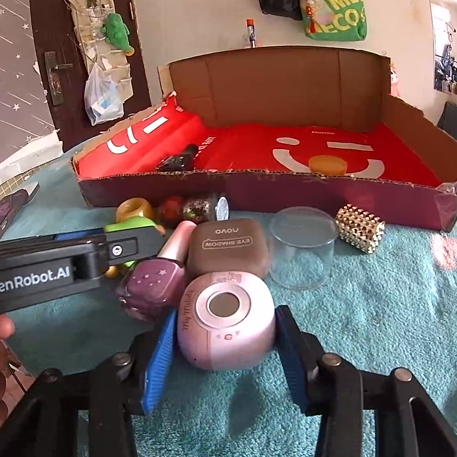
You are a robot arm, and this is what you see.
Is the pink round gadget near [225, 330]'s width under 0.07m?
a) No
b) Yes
b
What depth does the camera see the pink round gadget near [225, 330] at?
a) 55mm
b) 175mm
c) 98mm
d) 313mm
c
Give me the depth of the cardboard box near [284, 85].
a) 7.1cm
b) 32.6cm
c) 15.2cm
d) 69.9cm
b
